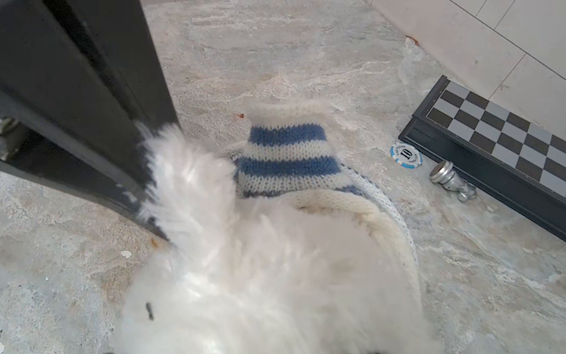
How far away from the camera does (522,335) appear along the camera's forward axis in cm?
37.1

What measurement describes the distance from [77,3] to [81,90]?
0.73 inches

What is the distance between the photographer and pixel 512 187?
0.466 m

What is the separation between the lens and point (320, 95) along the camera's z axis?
526mm

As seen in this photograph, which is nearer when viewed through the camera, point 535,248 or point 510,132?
point 535,248

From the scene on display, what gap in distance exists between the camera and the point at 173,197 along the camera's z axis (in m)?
0.086

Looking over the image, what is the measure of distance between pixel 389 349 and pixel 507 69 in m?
0.639

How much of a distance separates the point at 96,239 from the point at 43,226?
51 mm

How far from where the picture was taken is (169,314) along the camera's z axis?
0.084 m

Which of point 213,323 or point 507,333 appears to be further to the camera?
point 507,333

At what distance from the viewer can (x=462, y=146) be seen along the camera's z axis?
1.531ft

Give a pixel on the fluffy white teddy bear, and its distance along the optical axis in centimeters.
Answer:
[270,297], 8.7 centimeters

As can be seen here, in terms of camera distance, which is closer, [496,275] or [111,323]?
[111,323]

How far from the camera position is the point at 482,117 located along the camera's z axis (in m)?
0.513

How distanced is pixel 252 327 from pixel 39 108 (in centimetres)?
6.5

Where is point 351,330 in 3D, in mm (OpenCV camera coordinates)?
(16, 35, 91)

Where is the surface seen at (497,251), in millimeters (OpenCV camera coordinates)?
(227, 75, 426)

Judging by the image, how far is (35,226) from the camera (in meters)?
0.302

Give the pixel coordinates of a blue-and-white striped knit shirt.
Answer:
[284, 159]
